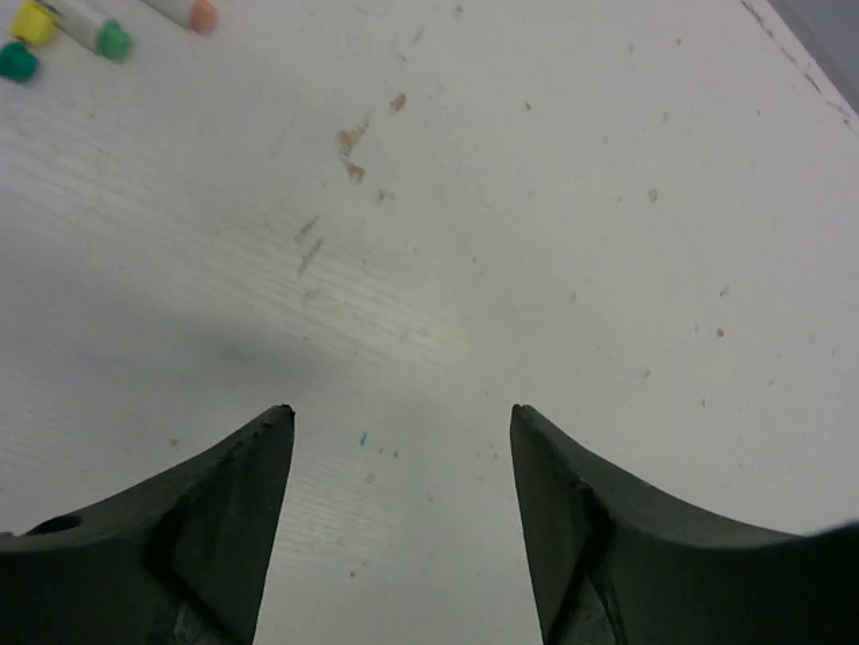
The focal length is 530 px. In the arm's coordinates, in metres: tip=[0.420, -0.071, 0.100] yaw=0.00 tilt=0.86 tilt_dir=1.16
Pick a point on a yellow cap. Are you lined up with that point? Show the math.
Yellow cap: pixel (36, 30)
Going straight down, the gripper lands at: (329, 367)
Offset right in the picture ~ -0.098 m
Offset up in the picture ~ 0.119 m
Picture right, in the arm's axes = (cos(yaw), sin(yaw)) = (cos(0.00), sin(0.00)) = (1.000, 0.000)
Picture up, in the arm's axes = (-sin(yaw), cos(yaw)) = (0.000, 1.000)
Move = offset right * picture right + offset up * picture up = -0.098 * (1.000, 0.000) + 0.119 * (0.000, 1.000) = (-0.098, 0.119) m
New position = tip + move = (0.420, -0.071) + (-0.098, 0.119) = (0.322, 0.048) m
Distance to move = sqrt((-0.098)**2 + 0.119**2) = 0.154 m
Lined up (within 0.02 m)? 0.154 >= 0.02, so no
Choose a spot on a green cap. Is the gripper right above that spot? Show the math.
Green cap: pixel (112, 40)
Going straight down, the gripper lands at: (329, 367)
Offset right in the picture ~ -0.078 m
Offset up in the picture ~ 0.121 m
Picture right, in the arm's axes = (cos(yaw), sin(yaw)) = (cos(0.00), sin(0.00)) = (1.000, 0.000)
Picture up, in the arm's axes = (-sin(yaw), cos(yaw)) = (0.000, 1.000)
Move = offset right * picture right + offset up * picture up = -0.078 * (1.000, 0.000) + 0.121 * (0.000, 1.000) = (-0.078, 0.121) m
New position = tip + move = (0.420, -0.071) + (-0.078, 0.121) = (0.342, 0.050) m
Distance to move = sqrt((-0.078)**2 + 0.121**2) = 0.144 m
Lined up (within 0.02 m)? 0.144 >= 0.02, so no
